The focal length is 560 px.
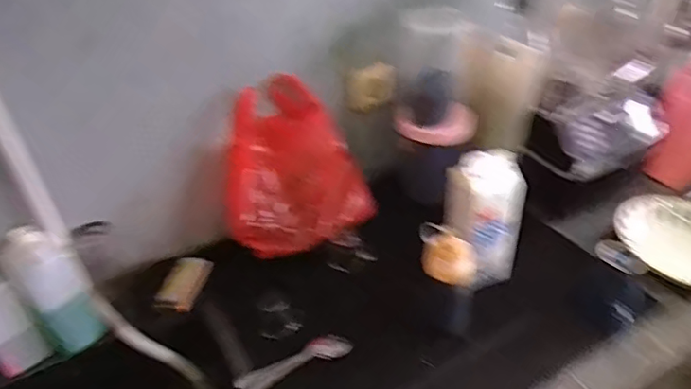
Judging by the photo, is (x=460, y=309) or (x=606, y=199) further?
(x=606, y=199)

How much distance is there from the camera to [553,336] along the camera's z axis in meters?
0.903

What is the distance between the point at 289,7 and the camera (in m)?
0.953

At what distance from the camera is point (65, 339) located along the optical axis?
2.905ft

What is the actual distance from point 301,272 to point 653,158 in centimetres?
74.2

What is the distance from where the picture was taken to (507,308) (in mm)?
920

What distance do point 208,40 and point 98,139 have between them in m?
0.285

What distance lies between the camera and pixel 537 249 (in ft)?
3.436

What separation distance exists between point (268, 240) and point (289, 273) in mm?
72

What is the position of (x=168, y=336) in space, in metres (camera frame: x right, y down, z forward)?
(-0.312, 0.251, 0.988)

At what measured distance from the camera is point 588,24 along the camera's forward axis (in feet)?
3.185

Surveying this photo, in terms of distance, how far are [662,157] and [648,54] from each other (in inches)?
9.28

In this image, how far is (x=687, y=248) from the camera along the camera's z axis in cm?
96.1

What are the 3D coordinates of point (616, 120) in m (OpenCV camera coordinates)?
(0.498, -0.135, 1.046)

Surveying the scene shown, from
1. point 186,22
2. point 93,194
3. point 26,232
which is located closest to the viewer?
point 186,22

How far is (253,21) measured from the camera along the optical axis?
90.1cm

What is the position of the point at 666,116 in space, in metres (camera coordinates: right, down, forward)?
(0.627, -0.151, 1.111)

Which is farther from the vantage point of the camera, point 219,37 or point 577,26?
point 577,26

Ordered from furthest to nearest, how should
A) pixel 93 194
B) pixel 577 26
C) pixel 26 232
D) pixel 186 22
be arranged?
pixel 93 194 > pixel 577 26 > pixel 26 232 > pixel 186 22

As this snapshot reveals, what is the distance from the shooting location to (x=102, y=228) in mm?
946

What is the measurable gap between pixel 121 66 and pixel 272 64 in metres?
0.323

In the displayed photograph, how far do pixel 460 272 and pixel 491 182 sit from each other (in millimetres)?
161

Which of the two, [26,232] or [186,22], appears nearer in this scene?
[186,22]
